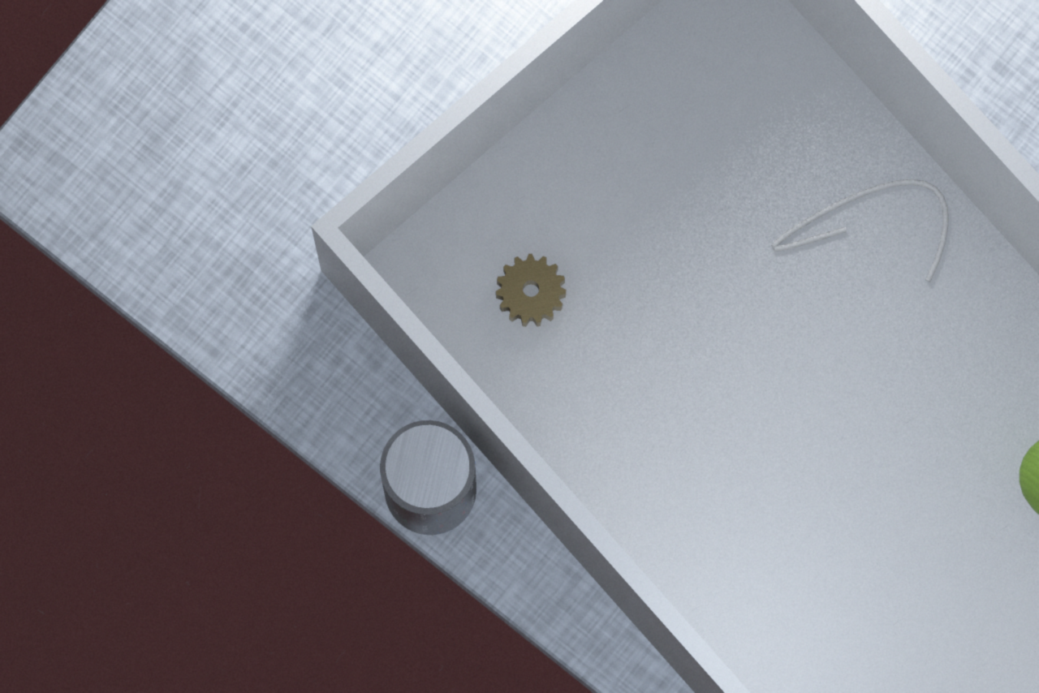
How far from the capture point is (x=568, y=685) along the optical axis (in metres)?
4.25

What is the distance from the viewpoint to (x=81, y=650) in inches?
167.68

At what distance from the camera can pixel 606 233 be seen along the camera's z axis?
11.104ft

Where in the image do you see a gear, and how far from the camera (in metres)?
[531,303], 3.359 metres

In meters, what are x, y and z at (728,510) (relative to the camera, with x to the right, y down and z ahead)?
(0.150, 0.117, 3.351)

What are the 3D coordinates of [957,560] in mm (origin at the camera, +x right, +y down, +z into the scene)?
(313, 153, 3346)

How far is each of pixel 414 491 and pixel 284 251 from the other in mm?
247

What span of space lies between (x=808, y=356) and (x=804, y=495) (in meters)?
0.10

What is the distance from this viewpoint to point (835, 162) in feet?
11.13

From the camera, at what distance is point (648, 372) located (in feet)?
11.05

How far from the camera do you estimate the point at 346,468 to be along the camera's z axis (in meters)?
3.36

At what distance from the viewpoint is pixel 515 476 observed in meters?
3.28

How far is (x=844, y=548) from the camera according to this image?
334.7cm

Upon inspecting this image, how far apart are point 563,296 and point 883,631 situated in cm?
33.2

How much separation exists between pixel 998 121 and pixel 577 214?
12.34 inches
